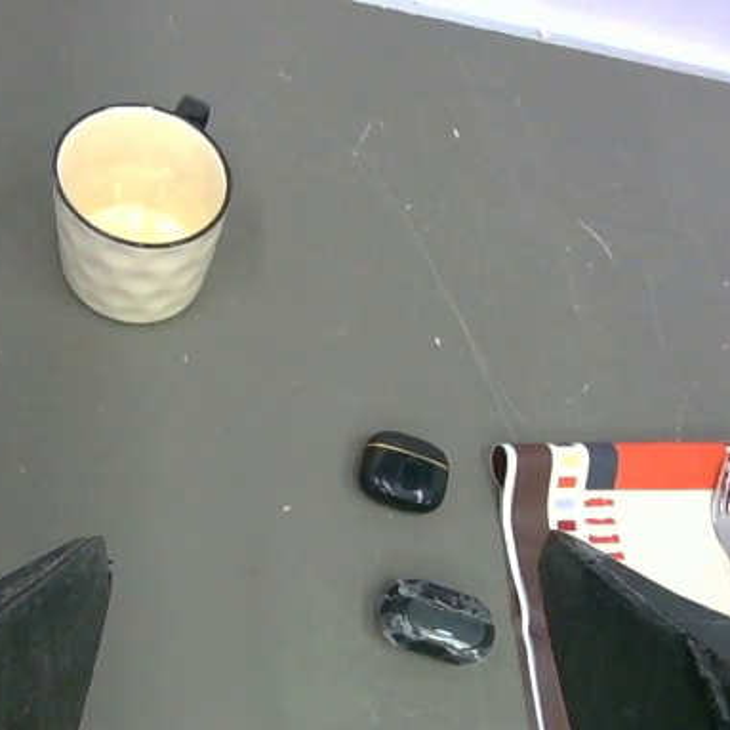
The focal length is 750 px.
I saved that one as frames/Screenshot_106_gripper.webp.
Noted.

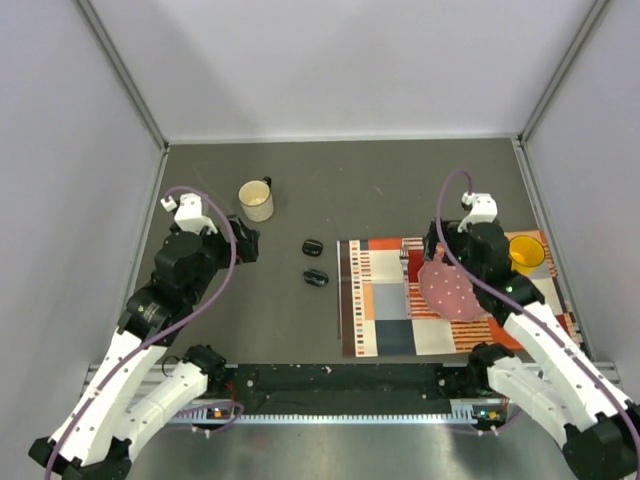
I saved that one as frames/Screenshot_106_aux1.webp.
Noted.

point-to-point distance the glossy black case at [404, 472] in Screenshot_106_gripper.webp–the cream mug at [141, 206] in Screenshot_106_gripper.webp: 215 mm
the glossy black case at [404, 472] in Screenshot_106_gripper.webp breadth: 53 mm
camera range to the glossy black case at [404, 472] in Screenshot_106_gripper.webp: 433 mm
